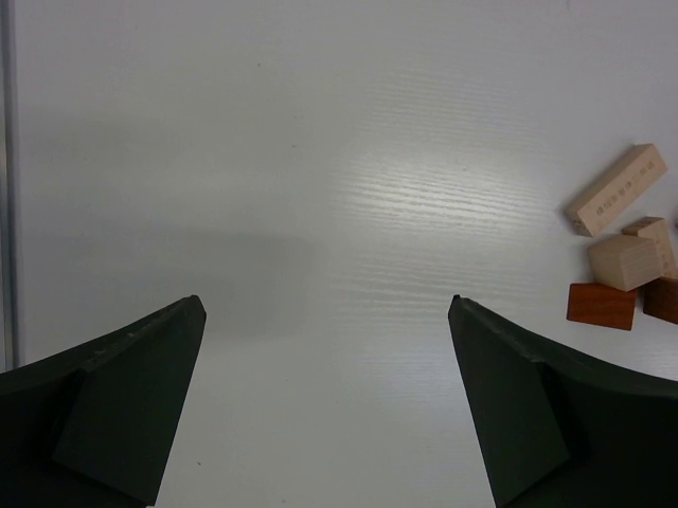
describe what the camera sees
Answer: Two dark gripper fingers reach in from the bottom over a pale, shiny surface, with a few light and reddish-brown wooden blocks grouped at the right edge.
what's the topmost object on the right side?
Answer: It's a long, light tan wooden block lying at an angle.
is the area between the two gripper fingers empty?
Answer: Yes, there's only bare surface between them.
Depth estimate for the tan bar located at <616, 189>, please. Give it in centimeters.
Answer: 29
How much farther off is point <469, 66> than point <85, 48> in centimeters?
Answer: 4
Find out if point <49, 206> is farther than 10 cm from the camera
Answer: yes
